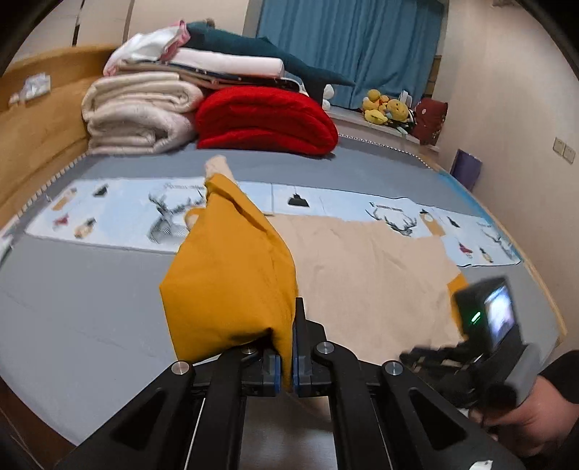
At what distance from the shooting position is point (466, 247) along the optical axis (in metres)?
0.562

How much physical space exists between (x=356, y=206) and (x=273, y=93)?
0.503 m

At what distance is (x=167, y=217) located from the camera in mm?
454

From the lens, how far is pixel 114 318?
0.258 metres

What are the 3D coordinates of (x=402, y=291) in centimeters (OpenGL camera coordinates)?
(18.1, -7.2, -31.4)

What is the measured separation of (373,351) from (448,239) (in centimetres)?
53.6

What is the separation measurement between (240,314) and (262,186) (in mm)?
577

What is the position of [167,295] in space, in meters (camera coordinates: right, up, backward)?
(-0.053, -0.022, -0.086)

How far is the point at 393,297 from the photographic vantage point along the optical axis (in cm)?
30.5

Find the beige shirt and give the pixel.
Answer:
(366, 282)

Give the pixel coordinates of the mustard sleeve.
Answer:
[232,275]

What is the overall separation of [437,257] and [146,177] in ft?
2.695

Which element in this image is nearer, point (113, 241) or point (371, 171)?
point (113, 241)

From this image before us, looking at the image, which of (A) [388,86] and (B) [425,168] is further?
(A) [388,86]

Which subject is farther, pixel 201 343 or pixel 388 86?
pixel 388 86

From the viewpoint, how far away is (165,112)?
2.104ft

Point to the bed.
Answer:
[80, 311]

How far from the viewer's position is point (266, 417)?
0.695 feet

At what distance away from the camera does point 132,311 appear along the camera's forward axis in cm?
27.8

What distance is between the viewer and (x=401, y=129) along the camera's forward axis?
4.106 feet
